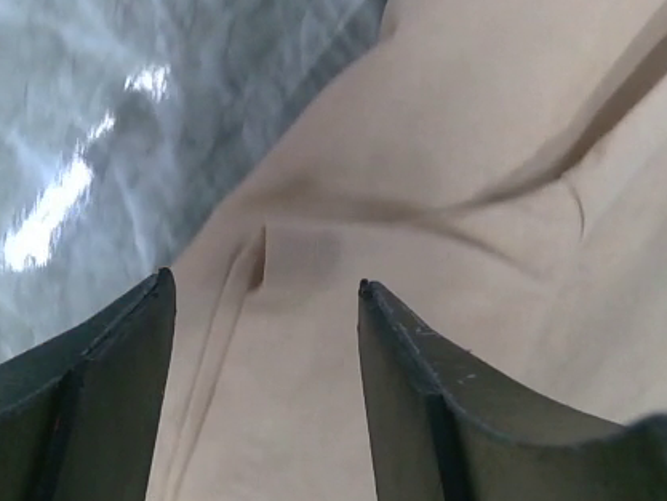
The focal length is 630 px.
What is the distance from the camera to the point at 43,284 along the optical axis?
18.9cm

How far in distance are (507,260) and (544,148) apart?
0.039 m

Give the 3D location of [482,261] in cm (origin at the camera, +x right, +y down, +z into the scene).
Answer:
(5.0, 0.4, 21.4)

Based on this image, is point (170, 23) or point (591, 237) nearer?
point (170, 23)

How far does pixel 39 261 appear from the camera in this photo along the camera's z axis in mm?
186

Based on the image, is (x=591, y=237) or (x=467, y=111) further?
(x=591, y=237)

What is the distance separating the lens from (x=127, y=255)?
19.1cm

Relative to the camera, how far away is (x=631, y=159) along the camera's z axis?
8.40 inches

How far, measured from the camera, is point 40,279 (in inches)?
7.40

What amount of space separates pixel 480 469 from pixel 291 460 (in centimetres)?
17.7

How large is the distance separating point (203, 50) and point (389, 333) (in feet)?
0.360

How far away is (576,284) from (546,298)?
0.039ft

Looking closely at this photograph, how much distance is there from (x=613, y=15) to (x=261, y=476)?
7.56 inches

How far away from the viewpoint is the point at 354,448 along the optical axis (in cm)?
22.7

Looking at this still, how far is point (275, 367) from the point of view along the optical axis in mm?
211

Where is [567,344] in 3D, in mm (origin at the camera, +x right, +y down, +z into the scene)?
(83, 33, 231)

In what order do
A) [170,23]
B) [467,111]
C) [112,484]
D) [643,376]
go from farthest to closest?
[643,376]
[467,111]
[170,23]
[112,484]

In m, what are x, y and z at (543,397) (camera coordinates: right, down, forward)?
(0.027, 0.019, 0.085)

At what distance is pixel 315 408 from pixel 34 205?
114 millimetres

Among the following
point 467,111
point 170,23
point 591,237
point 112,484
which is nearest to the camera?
point 112,484

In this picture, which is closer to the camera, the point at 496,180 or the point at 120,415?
the point at 120,415

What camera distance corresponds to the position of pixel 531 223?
0.701 ft

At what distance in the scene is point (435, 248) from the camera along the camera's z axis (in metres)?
0.209
